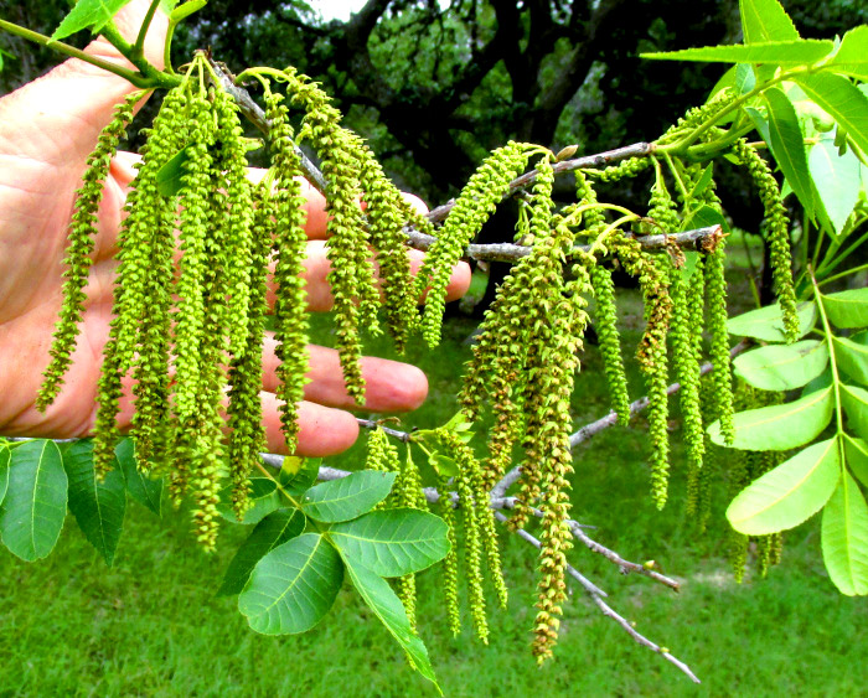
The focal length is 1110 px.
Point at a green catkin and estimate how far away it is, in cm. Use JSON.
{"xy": [192, 298], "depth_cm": 35.1}
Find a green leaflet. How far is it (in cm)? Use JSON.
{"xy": [754, 53], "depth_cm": 36.0}
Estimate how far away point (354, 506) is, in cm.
46.0
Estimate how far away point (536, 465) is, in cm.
37.2
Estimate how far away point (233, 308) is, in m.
0.36
